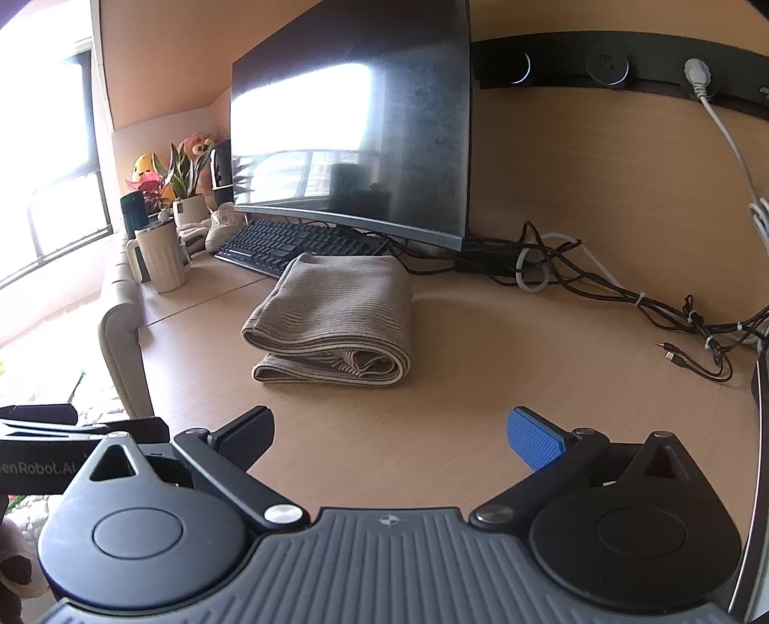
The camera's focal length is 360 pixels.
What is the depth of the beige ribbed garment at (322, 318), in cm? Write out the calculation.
Real size ≈ 16.0 cm
Opposite edges: (249, 316), (409, 321)
Size in pixels = √((409 − 249)² + (321 − 316)²) = 160 px
Distance from the camera = focal length × real size ÷ size in pixels = 360 × 16.0 ÷ 160 = 36.0 cm
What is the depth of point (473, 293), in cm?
48.9
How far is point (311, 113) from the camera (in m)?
0.520
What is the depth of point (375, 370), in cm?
33.2
